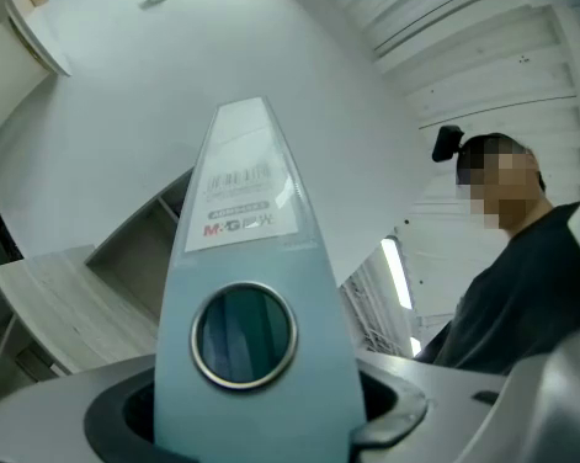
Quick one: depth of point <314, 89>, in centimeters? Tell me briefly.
About 87.0cm from the camera.
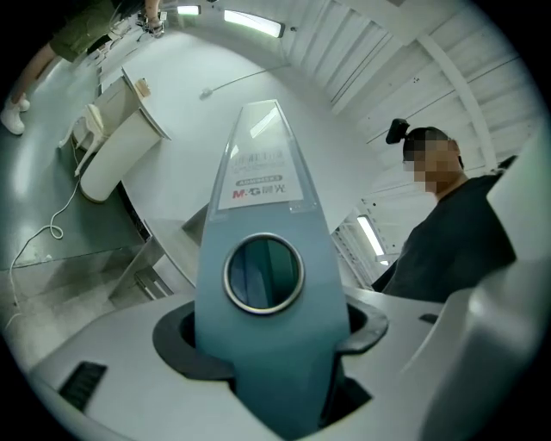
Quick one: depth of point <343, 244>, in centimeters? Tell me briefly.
About 379.7cm from the camera.
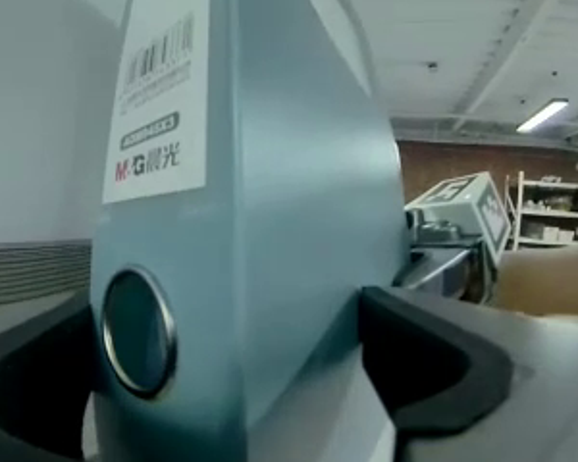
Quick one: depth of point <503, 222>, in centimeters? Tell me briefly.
About 27.0cm from the camera.
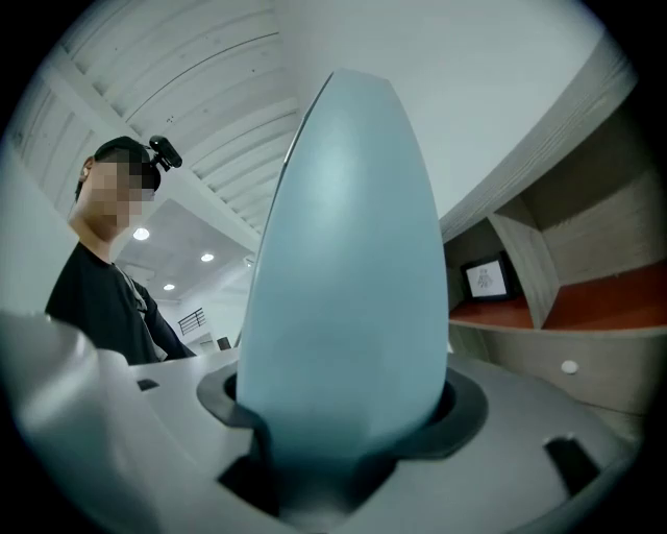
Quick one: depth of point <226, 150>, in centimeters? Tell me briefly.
About 115.2cm from the camera.
